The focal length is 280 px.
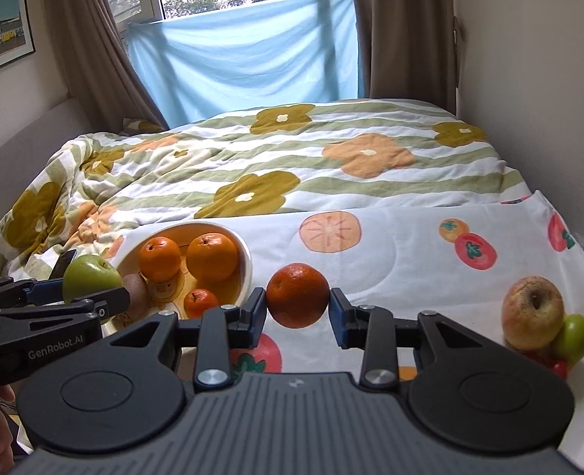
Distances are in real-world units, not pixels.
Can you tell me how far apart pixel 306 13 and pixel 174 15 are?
0.741 meters

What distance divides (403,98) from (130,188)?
4.318ft

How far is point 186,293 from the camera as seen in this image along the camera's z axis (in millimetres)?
320

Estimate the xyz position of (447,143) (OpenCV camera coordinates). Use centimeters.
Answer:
(53.7, -31.9, 83.9)

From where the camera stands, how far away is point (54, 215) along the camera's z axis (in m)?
0.753

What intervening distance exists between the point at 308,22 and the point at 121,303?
156.5 cm

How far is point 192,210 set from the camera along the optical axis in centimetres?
78.7

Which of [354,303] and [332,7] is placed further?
[332,7]

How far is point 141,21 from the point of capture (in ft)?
3.623

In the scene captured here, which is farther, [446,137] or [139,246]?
[446,137]

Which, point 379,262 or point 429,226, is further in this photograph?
point 429,226

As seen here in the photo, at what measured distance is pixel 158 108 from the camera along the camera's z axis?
4.837ft

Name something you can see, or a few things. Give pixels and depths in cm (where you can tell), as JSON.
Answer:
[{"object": "yellow-red apple", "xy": [532, 313], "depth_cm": 18.0}, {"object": "green apple", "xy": [91, 278], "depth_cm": 16.4}, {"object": "bowl", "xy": [247, 259], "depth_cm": 30.6}, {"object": "cloth", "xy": [406, 259], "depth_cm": 32.0}, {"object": "small green fruit", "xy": [576, 338]}, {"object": "small orange", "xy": [201, 301], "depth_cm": 27.3}]

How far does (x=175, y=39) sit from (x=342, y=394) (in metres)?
1.751

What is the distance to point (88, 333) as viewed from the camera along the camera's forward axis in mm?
108

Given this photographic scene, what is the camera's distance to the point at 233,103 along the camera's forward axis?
1.487m

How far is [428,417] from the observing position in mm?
42

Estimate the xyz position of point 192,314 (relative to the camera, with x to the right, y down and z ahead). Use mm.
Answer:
(-101, 79, 270)
